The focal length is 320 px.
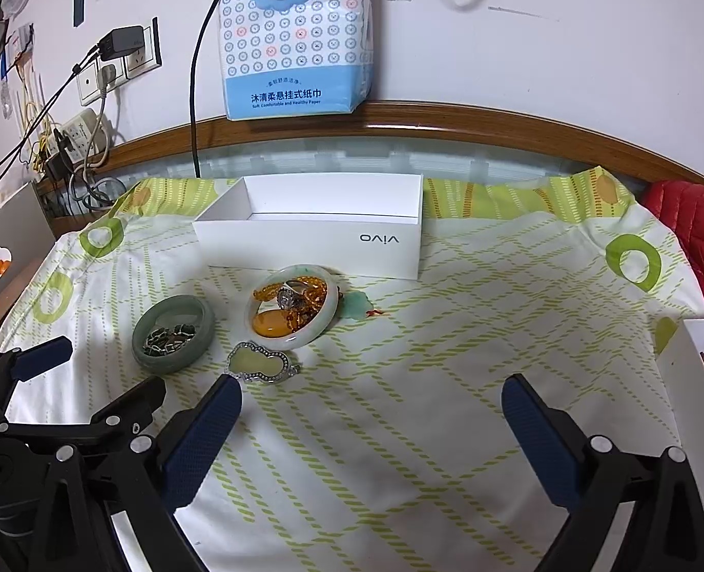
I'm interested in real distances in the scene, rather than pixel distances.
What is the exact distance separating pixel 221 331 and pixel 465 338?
163mm

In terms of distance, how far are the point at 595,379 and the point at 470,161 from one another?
0.893ft

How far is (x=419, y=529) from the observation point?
10.6cm

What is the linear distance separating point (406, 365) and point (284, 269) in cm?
11.4

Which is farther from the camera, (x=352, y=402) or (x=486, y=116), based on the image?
(x=486, y=116)

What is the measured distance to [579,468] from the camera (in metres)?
0.051

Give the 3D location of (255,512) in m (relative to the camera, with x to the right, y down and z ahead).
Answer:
(-0.047, 0.107, 0.116)

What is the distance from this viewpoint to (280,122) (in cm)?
32.6

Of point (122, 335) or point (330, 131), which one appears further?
point (330, 131)

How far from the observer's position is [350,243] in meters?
0.217

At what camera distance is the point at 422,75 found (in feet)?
0.957

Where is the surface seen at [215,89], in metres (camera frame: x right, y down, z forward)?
(-0.192, -0.270, 0.346)

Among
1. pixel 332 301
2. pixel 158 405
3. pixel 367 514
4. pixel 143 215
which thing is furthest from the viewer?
pixel 143 215

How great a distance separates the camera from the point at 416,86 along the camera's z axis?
301mm

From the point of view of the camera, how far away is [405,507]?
0.373 ft

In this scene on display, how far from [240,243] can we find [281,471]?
0.170 m

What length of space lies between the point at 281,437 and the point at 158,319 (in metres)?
0.145

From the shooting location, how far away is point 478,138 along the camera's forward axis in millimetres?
288

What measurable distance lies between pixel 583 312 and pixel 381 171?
281 mm

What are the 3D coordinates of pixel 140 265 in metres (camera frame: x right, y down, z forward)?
(-0.222, -0.022, 0.275)

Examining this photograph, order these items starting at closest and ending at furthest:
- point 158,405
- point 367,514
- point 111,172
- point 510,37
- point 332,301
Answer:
1. point 367,514
2. point 158,405
3. point 332,301
4. point 510,37
5. point 111,172

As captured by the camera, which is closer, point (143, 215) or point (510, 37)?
point (510, 37)

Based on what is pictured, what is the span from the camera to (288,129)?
1.084 ft
